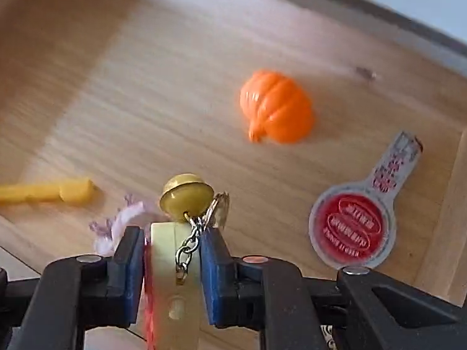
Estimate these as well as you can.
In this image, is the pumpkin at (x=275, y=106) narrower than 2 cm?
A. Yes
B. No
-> B
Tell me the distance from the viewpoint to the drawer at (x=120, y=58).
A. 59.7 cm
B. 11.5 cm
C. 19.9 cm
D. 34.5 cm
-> D
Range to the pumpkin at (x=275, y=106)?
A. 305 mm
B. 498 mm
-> A
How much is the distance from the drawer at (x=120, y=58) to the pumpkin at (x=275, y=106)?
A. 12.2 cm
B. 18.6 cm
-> A
